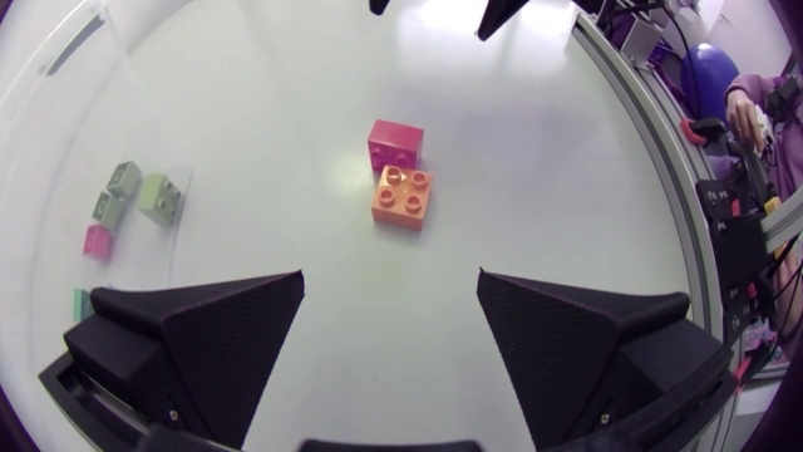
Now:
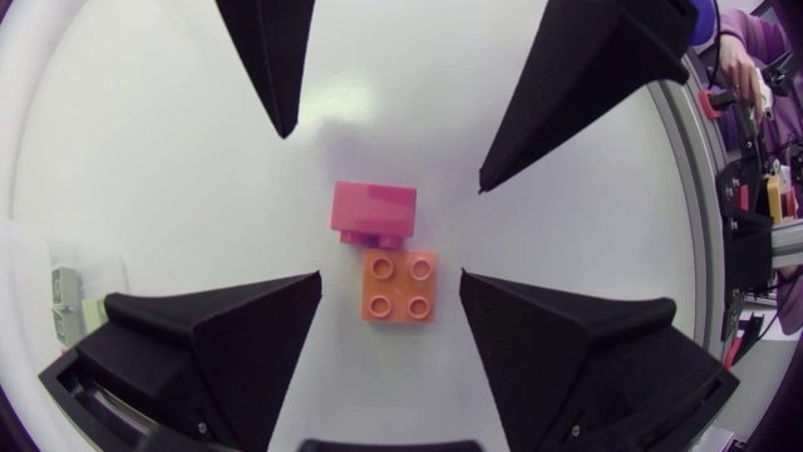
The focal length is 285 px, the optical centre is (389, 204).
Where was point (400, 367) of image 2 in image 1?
[391, 267]
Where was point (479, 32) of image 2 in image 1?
[488, 72]
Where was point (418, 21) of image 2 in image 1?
[446, 62]
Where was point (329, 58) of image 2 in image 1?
[385, 74]
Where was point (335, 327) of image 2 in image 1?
[350, 225]
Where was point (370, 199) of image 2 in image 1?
[394, 129]
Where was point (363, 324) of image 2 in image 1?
[371, 226]
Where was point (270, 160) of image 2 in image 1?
[335, 121]
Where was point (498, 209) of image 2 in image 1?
[483, 171]
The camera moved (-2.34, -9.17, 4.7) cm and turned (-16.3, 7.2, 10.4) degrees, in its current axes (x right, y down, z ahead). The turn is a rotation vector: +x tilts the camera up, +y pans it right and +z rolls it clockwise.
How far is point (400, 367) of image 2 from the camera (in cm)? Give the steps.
Match in image 1: (391, 267)
Lens distortion: too large to triangulate
Estimated depth: about 12.7 cm
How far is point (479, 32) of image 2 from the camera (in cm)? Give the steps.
Match in image 1: (488, 72)
Lens distortion: too large to triangulate
Estimated depth: about 15.9 cm
